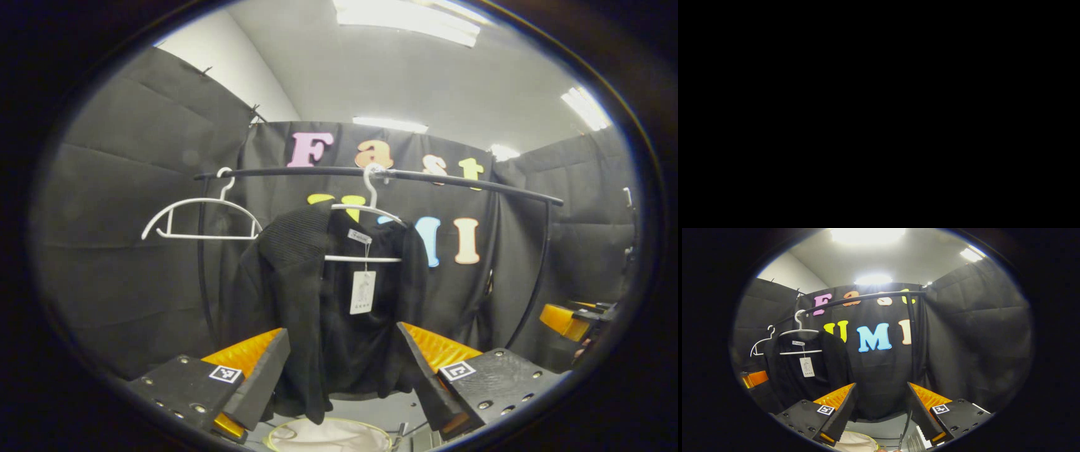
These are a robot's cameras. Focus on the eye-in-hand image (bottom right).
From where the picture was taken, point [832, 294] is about 113 centimeters away.
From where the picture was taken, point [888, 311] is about 115 centimeters away.
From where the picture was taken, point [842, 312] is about 115 centimeters away.
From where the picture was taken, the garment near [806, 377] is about 33 centimeters away.
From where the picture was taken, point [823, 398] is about 9 centimeters away.
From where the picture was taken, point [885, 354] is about 117 centimeters away.
